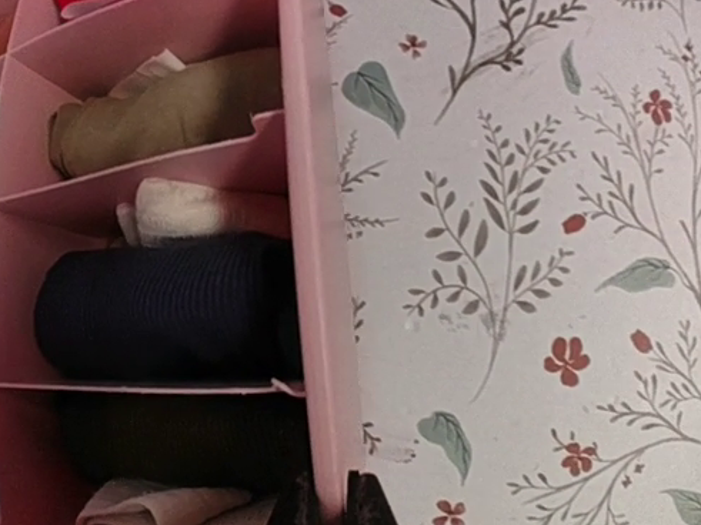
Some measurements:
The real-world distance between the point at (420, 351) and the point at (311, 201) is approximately 9 centimetres.
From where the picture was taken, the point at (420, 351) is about 17 centimetres away.
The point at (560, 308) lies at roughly 16 centimetres from the camera.
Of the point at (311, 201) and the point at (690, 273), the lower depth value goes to the point at (311, 201).
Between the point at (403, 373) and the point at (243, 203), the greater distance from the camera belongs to the point at (403, 373).
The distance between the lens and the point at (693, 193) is 15 centimetres.
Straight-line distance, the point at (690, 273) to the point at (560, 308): 5 centimetres.
